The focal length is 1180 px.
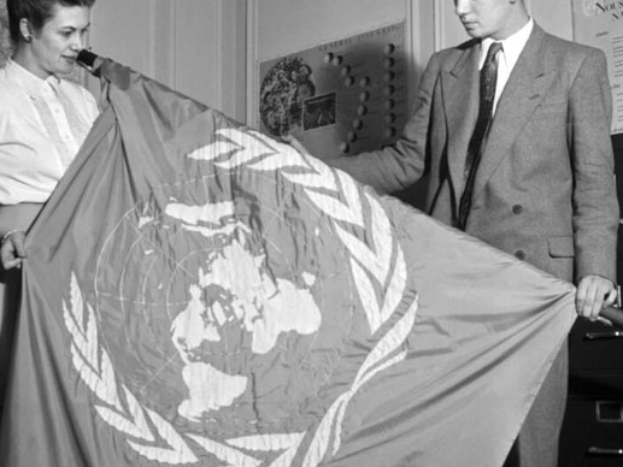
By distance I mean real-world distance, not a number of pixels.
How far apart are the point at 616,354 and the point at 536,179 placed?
0.78m

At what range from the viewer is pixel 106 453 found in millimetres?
2717

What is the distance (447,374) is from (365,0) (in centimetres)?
255

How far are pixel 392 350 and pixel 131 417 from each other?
0.63 m

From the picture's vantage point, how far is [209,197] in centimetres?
294

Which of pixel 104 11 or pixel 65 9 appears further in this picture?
pixel 104 11

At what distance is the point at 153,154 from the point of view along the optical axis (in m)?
2.96

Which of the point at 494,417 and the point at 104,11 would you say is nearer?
the point at 494,417

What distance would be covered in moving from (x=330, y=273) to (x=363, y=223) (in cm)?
15

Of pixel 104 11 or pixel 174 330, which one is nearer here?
pixel 174 330

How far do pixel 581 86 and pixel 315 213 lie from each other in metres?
0.76

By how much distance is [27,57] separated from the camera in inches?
121

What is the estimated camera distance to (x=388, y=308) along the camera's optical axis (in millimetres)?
2810

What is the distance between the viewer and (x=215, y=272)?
9.43 feet

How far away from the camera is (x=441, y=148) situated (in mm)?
3183

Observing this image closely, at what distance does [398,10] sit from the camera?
189 inches

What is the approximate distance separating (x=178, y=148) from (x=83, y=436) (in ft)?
2.49

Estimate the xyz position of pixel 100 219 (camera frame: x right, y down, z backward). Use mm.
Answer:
(-520, -34, -2888)

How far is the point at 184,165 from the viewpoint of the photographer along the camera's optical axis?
9.73 ft

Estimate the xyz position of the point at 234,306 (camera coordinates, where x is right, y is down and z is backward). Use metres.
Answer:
(-0.19, 0.18, -2.85)

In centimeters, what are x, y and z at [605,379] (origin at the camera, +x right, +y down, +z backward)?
(88, 44, -352)
